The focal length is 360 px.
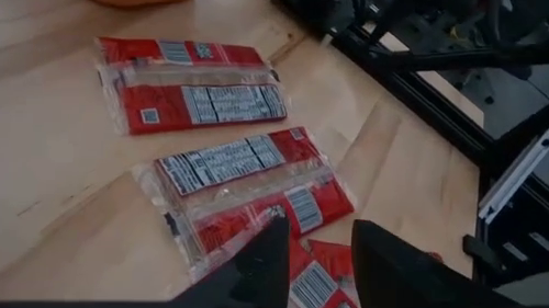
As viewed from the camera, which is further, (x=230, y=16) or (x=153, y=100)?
(x=230, y=16)

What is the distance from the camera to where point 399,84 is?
53.2cm

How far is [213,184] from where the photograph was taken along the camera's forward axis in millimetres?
287

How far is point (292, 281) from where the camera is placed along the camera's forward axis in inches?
10.20

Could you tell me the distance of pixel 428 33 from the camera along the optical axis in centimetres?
283.6

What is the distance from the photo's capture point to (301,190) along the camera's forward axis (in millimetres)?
323

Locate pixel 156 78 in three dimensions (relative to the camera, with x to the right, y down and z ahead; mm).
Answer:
(-105, -67, 327)

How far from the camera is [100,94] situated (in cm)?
30.4

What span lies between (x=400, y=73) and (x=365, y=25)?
118 mm

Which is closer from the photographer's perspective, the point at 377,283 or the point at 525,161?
the point at 377,283

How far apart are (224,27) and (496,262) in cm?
43.0

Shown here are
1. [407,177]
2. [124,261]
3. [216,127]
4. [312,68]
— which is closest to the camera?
[124,261]

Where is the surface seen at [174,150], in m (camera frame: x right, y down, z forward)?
(-0.084, -0.002, 0.305)

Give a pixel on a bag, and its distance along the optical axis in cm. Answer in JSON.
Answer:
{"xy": [231, 177], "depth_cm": 29.8}

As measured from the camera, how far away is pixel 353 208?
350 millimetres

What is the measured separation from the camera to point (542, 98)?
12.489 feet

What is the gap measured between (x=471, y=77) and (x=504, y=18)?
20.85 inches

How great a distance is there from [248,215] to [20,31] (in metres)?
0.242
